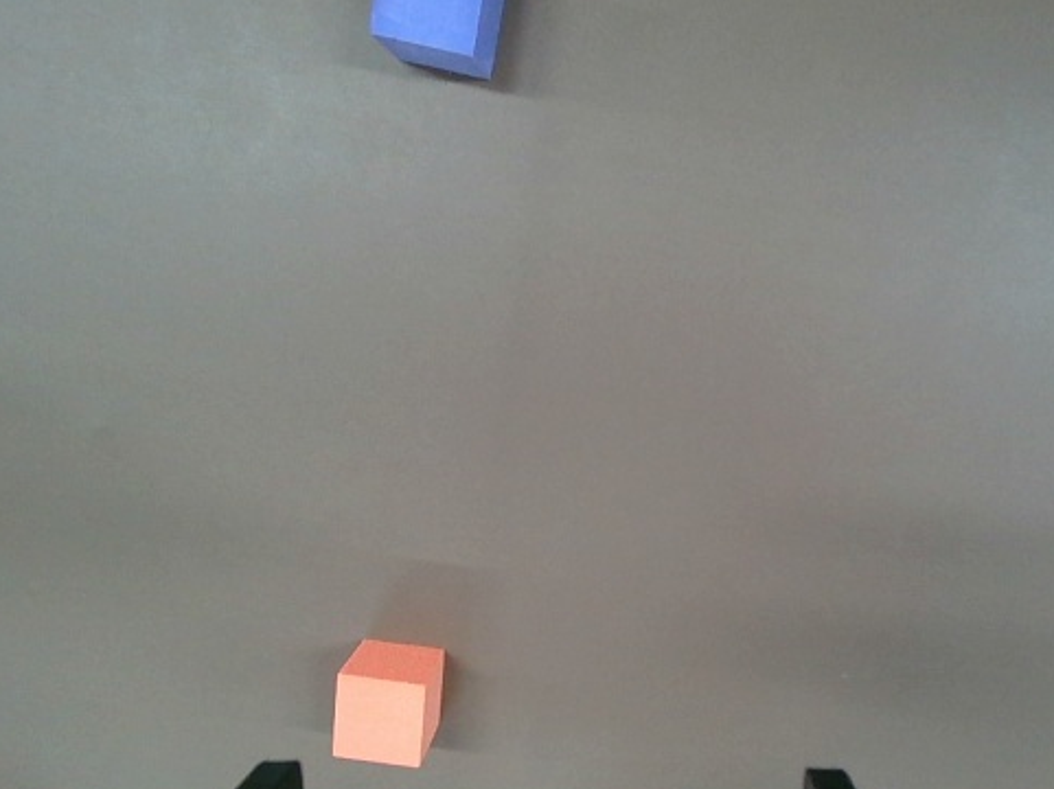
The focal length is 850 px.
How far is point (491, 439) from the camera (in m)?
0.583
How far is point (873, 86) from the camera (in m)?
0.528
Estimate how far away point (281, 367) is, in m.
0.574
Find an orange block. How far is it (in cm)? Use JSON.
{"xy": [386, 704], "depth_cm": 56.8}
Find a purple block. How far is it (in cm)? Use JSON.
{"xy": [439, 7], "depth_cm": 46.8}
